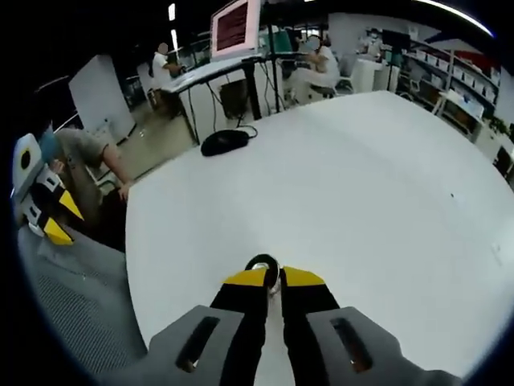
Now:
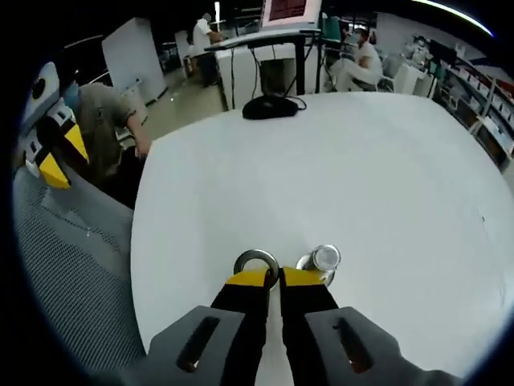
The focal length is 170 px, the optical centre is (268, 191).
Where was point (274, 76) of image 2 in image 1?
[235, 98]
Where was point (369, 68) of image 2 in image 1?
[325, 72]
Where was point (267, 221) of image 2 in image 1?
[231, 245]
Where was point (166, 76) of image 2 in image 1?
[133, 112]
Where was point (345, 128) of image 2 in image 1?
[294, 146]
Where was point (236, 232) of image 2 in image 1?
[209, 258]
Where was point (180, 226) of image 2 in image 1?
[165, 260]
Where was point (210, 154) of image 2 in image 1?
[180, 195]
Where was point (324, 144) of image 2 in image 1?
[274, 167]
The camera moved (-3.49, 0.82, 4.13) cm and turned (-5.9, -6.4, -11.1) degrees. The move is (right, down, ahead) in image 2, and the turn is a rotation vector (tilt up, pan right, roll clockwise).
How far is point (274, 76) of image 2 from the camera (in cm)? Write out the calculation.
Same point in image 1: (235, 98)
Lens distortion: too large to triangulate
Estimated depth ~ 167.7 cm
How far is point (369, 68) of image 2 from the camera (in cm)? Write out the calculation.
Same point in image 1: (325, 72)
Lens distortion: too large to triangulate
Estimated depth ~ 129.4 cm
